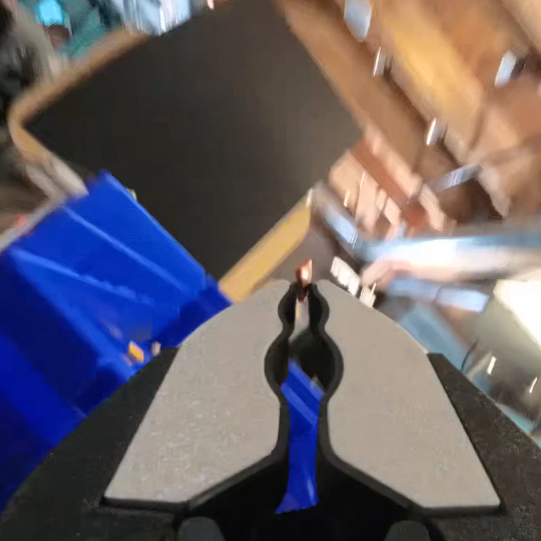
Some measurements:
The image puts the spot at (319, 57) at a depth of 4.52 meters.
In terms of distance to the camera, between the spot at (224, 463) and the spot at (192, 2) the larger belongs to the spot at (192, 2).
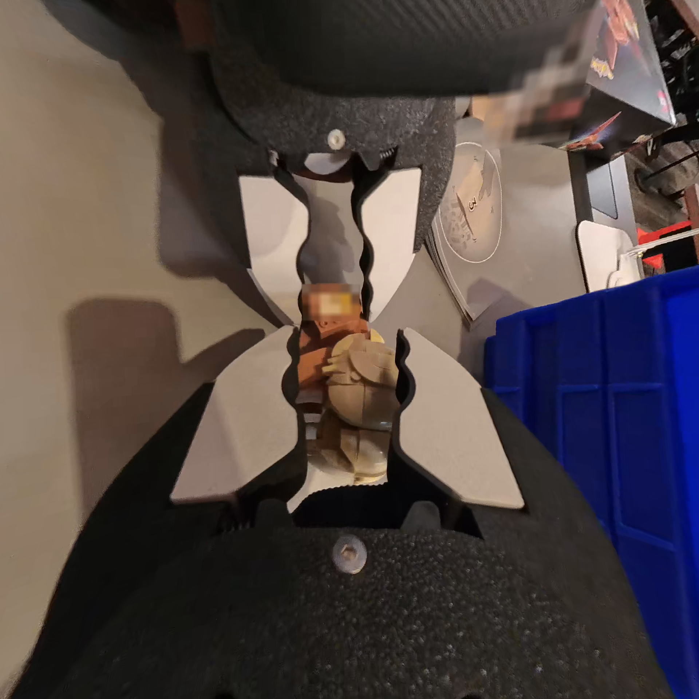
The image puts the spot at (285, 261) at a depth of 0.14 meters.
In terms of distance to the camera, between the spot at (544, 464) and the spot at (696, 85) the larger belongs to the spot at (696, 85).
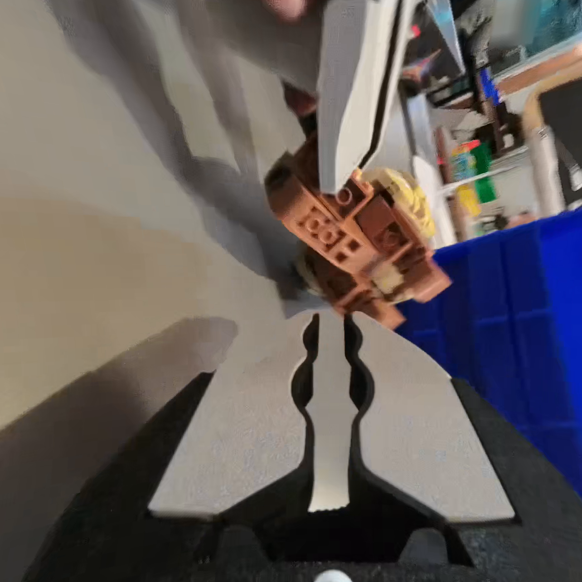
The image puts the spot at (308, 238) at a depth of 0.16 meters.
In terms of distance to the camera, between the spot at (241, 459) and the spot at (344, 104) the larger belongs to the spot at (344, 104).
